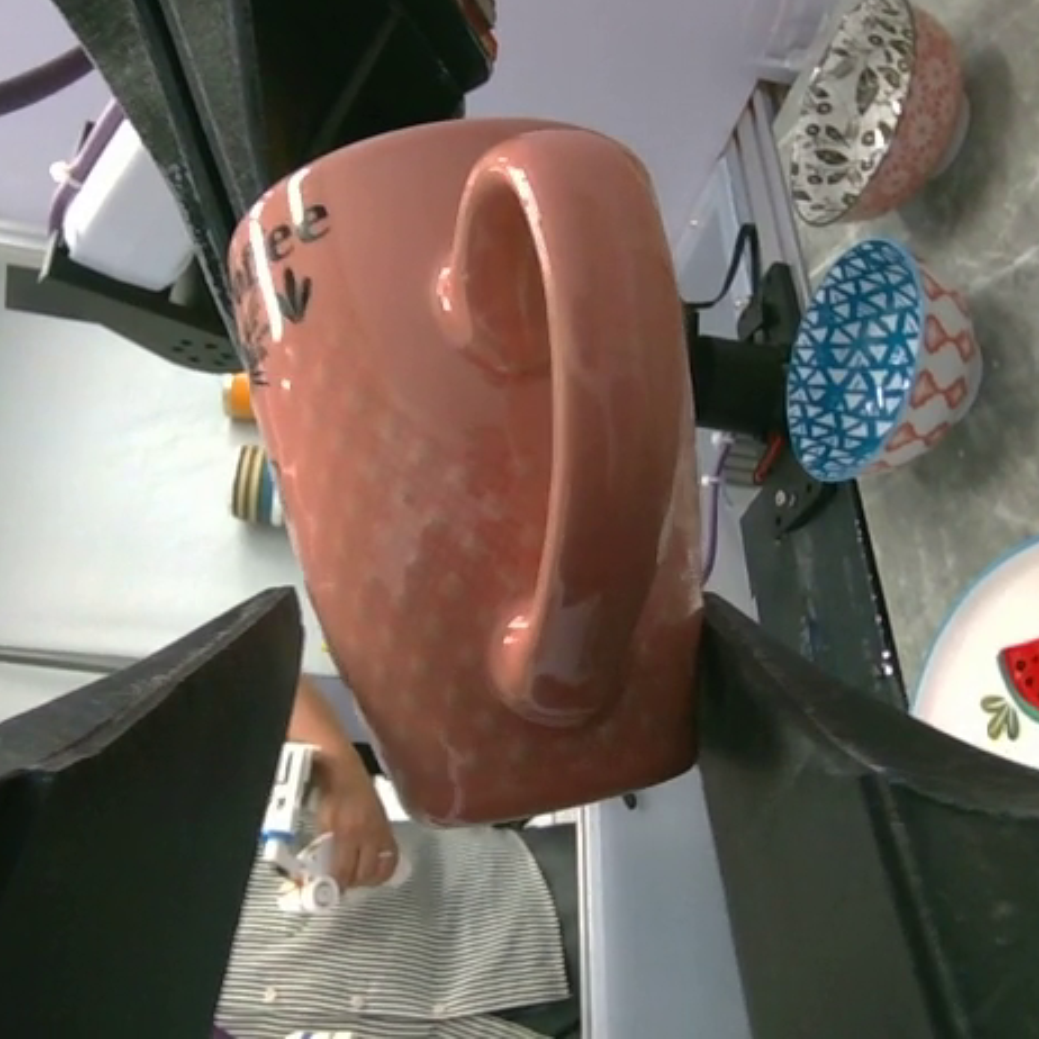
Input: From the image, estimate how long the terracotta cup really is.
Output: 8.8cm
Input: Which is farther from the spot the photo was taken from, the blue patterned small bowl at pixel (884, 374) or the terracotta cup?
Output: the blue patterned small bowl
